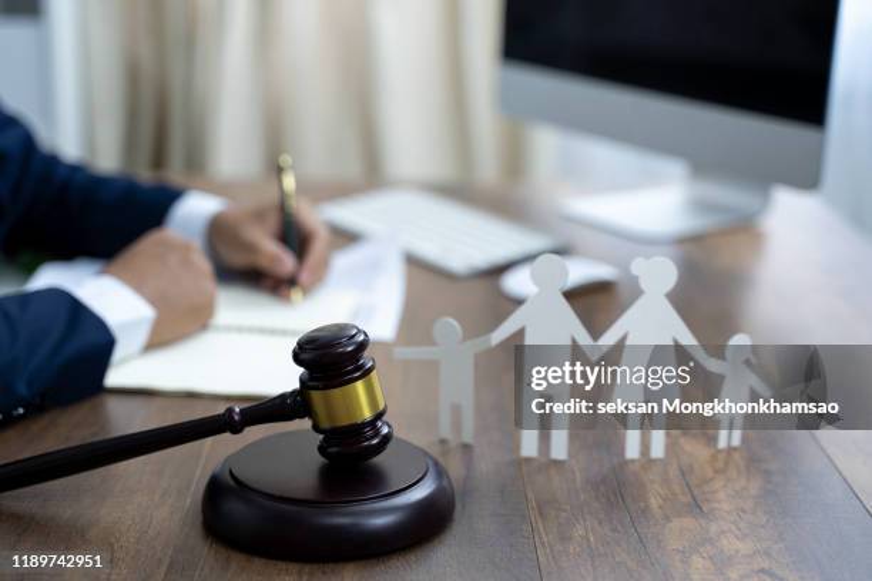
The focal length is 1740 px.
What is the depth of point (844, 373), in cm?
110.8
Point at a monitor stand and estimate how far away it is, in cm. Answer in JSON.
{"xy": [670, 208], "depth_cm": 168.6}
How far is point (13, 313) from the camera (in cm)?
121.6
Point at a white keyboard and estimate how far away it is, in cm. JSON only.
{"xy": [436, 228], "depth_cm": 159.2}
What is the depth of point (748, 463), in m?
1.115
